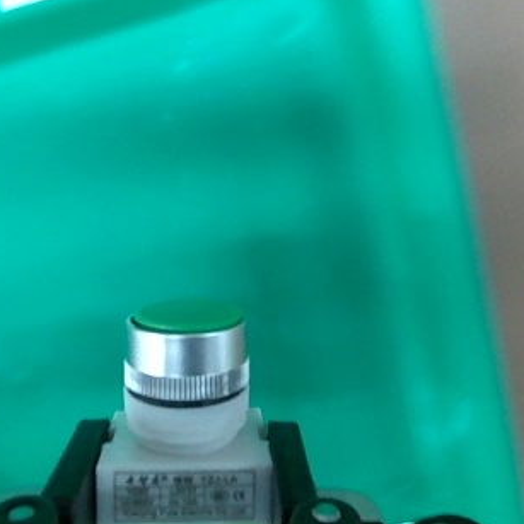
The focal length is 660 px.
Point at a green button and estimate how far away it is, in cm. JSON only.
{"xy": [173, 316], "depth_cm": 15.3}
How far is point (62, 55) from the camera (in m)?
0.222
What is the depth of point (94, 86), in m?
0.225
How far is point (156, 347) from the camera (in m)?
0.141
